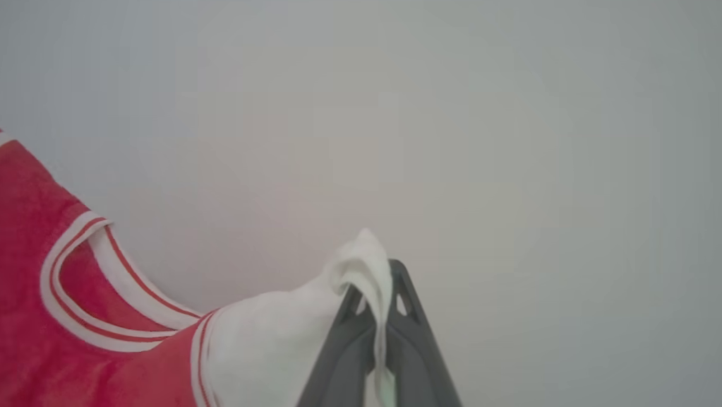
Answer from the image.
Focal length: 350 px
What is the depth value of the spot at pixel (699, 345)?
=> 0.260 meters.
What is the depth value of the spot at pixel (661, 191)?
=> 0.236 meters.
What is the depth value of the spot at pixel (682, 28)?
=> 0.225 meters.
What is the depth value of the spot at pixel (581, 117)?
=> 0.244 meters.
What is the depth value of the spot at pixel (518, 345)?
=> 0.309 meters.
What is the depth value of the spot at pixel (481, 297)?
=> 0.308 meters.
